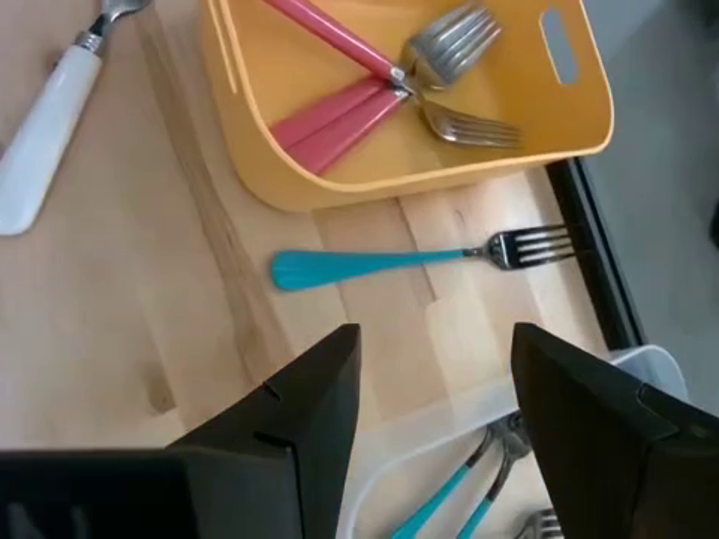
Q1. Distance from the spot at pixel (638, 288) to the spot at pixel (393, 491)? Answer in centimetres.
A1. 173.6cm.

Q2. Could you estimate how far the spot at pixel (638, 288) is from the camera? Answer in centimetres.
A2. 167.3cm.

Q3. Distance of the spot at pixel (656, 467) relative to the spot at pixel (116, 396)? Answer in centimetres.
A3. 20.1cm.

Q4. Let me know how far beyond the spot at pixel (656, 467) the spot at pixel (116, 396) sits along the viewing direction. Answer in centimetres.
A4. 14.7cm.

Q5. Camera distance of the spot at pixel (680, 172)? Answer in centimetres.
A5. 192.4cm.

